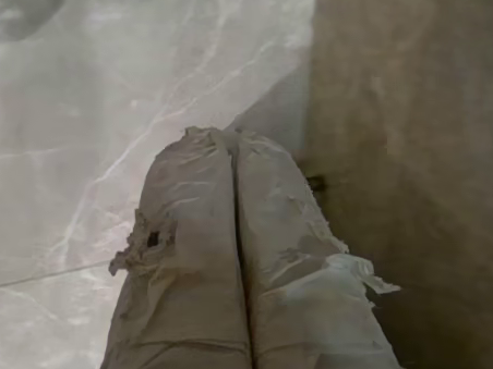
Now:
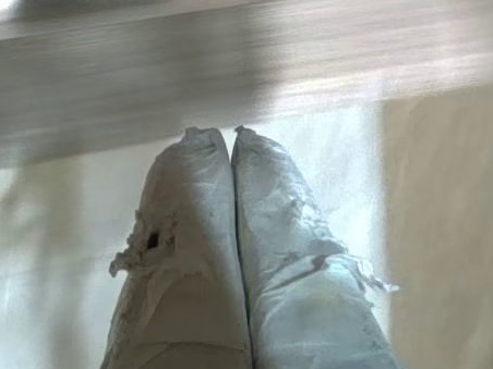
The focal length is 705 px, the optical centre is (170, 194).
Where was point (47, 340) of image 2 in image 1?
out of view
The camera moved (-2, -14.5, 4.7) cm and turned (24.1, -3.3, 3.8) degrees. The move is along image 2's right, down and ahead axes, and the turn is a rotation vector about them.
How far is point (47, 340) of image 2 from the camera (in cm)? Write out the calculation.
Same point in image 1: out of view, so can't triangulate
Depth ≈ 61.9 cm
